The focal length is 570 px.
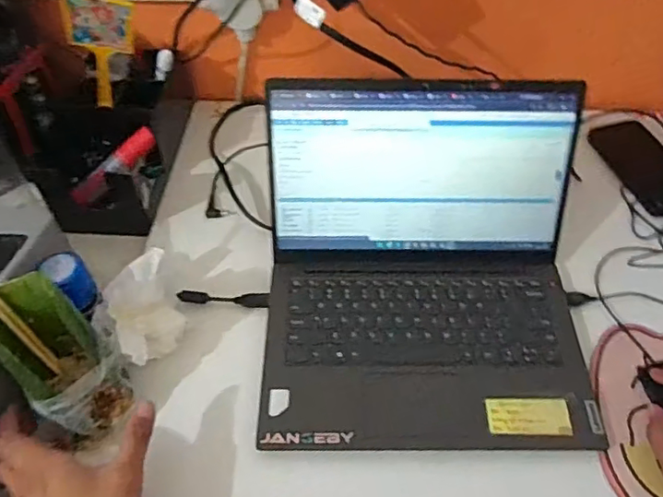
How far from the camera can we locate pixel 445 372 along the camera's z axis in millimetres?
557

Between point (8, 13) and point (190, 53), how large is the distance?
0.215 meters

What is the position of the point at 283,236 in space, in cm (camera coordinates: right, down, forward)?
(-5.3, -1.3, 63.5)

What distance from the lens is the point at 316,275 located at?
0.638m

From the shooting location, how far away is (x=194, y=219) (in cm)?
69.8

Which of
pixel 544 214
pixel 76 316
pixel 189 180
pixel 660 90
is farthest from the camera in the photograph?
pixel 660 90

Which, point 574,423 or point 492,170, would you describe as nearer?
point 574,423

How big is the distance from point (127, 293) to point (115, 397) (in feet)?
0.352

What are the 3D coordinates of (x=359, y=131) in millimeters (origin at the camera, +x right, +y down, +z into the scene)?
(29, -121, 590)

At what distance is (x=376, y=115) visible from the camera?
58.4 cm

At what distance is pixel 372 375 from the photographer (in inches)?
21.99

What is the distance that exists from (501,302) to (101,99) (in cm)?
52.7

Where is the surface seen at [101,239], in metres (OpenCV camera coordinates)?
(-0.279, -0.011, 0.698)

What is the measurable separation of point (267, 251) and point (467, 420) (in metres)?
0.288

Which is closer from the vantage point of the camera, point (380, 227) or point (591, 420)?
point (591, 420)

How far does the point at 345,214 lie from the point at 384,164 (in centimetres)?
6.9

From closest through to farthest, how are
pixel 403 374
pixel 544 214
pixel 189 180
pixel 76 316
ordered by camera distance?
pixel 76 316 < pixel 403 374 < pixel 544 214 < pixel 189 180

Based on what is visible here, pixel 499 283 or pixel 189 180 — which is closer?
pixel 499 283

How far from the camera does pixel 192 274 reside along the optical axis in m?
0.641

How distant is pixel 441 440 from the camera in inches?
20.39

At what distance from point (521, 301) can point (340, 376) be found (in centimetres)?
21.3

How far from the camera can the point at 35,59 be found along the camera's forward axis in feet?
2.355

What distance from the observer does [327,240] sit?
2.095 feet
